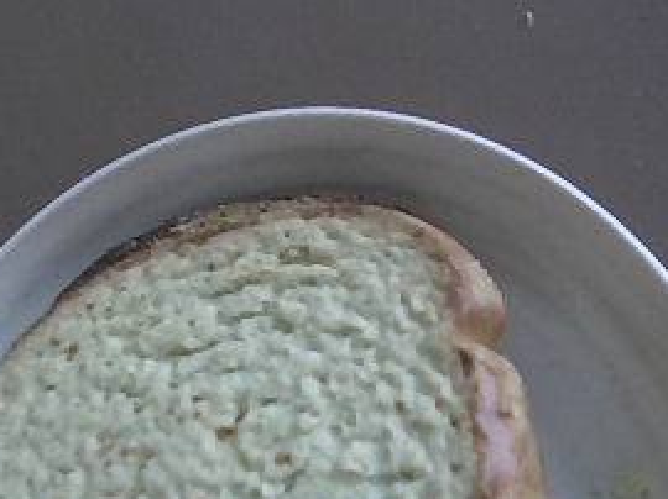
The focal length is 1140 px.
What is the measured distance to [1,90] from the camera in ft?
1.035

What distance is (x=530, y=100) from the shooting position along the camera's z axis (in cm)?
26.2

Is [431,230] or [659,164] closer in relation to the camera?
[431,230]

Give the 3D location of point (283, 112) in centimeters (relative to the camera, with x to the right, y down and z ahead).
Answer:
(-1.1, -3.0, 25.1)

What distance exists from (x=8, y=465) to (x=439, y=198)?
10.2cm

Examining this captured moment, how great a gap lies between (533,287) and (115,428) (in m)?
0.089

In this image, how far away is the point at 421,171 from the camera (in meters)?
0.242

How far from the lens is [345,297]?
0.206m

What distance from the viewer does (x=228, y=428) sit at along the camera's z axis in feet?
0.650

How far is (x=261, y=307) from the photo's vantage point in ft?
0.695

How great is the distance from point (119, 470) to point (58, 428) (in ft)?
0.061

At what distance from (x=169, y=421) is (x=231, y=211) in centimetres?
4.8

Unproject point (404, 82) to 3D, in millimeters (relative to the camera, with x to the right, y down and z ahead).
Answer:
(17, -39, 274)

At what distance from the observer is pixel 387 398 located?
190 mm

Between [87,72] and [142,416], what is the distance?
0.129 meters

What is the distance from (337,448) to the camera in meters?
0.188

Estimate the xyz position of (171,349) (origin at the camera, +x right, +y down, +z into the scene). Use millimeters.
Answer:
(-30, 19, 214)

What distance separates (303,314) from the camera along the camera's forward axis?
0.207m

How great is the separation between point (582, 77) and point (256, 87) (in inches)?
3.17
